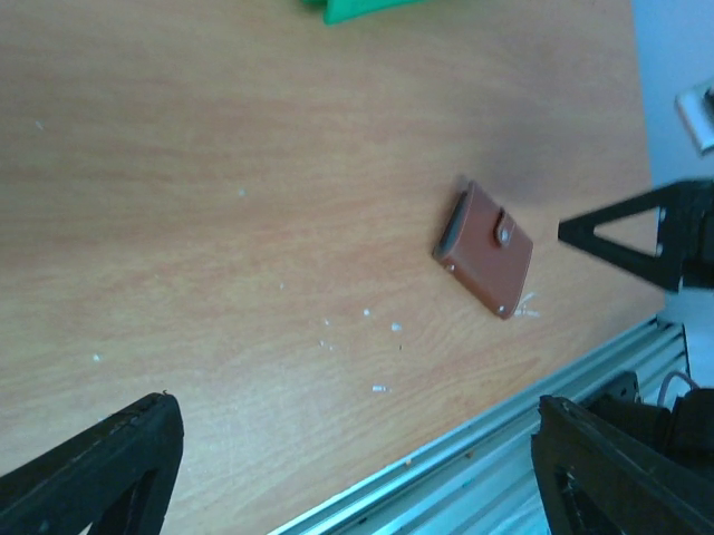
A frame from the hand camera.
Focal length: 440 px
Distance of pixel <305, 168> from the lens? The camera is 0.282m from pixel <305, 168>.
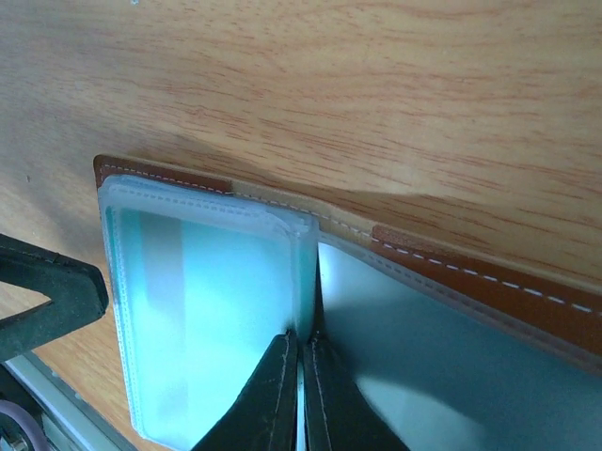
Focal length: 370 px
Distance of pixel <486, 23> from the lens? The camera is 0.060m from pixel <486, 23>.
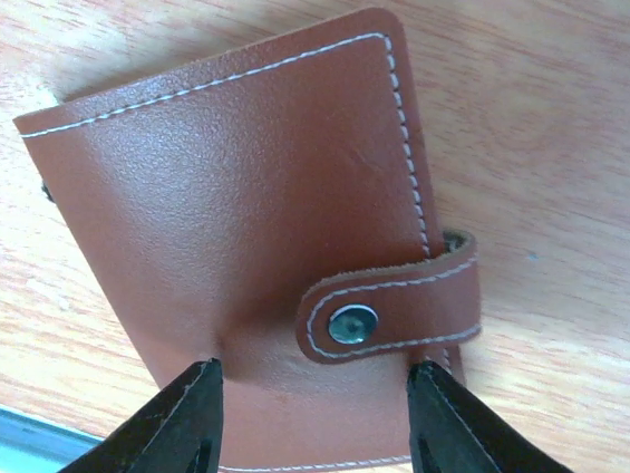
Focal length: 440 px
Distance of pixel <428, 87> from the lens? The camera is 0.084m from pixel <428, 87>.
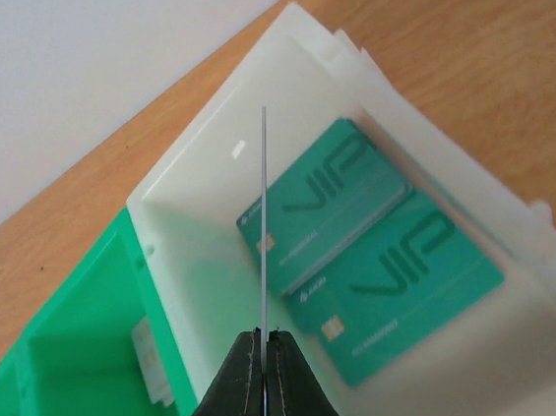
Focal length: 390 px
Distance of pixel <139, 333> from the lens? The camera is 0.257m from pixel <139, 333>.
